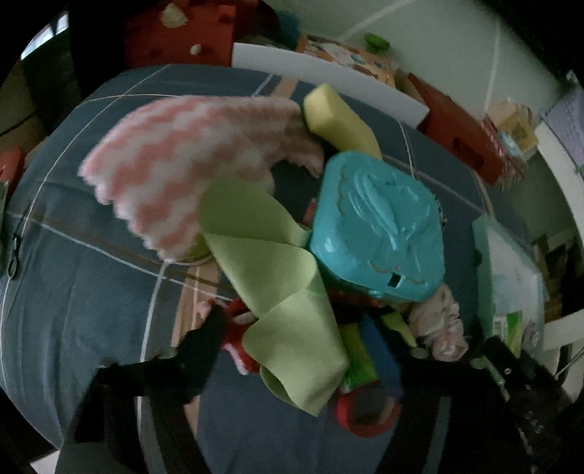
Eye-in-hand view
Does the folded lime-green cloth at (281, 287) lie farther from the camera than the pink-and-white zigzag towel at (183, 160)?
Yes.

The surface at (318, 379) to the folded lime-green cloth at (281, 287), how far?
5.4 centimeters.

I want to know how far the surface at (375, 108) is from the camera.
31.7 centimeters.

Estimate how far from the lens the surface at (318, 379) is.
10.4 centimeters.

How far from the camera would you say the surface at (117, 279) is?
13.2 centimeters.

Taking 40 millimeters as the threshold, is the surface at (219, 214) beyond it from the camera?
Yes.

